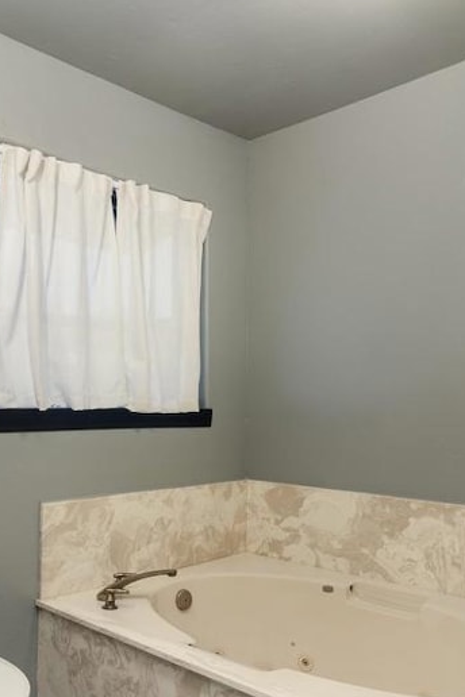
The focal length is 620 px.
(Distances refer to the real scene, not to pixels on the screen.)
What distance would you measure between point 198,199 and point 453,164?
1.03 m

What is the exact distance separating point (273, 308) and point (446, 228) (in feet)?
2.69

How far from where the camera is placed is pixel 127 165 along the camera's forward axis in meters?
2.54

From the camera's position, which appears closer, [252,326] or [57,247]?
[57,247]

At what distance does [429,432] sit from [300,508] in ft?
2.18

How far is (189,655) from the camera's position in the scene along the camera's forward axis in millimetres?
1623

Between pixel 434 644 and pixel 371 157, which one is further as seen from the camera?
pixel 371 157

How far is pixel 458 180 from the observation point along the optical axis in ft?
7.77

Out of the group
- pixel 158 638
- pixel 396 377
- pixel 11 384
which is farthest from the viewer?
pixel 396 377

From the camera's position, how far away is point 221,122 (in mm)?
2879

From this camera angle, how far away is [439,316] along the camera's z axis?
7.77ft

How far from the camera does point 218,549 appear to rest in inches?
108

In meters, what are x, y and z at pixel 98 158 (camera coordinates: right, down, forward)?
(-0.52, -0.70, 2.43)

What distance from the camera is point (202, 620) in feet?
7.67

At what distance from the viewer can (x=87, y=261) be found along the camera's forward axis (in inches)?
92.1

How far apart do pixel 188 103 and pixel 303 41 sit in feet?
1.98

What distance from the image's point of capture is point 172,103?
8.82ft

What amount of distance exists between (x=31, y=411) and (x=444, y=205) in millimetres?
1651

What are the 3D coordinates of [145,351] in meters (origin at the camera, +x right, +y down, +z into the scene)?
(-0.35, 0.02, 2.49)

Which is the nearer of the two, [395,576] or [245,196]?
[395,576]

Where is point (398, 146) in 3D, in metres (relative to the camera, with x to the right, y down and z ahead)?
(0.62, -0.74, 2.55)

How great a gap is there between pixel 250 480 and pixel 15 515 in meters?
1.20

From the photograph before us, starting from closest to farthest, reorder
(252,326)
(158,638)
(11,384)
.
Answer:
1. (158,638)
2. (11,384)
3. (252,326)
